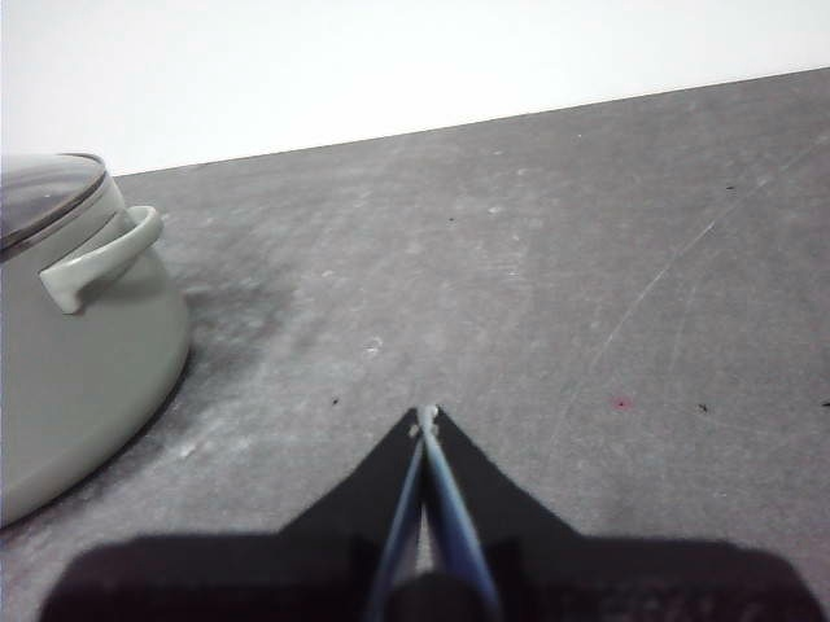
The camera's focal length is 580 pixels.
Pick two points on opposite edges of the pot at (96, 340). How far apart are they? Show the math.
Real size ≈ 18.9 cm
Opposite edges: (94, 157), (94, 468)
Size in pixels = 468 − 157 = 311 px
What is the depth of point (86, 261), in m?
0.276
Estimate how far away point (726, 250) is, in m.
0.384
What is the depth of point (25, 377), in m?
0.275
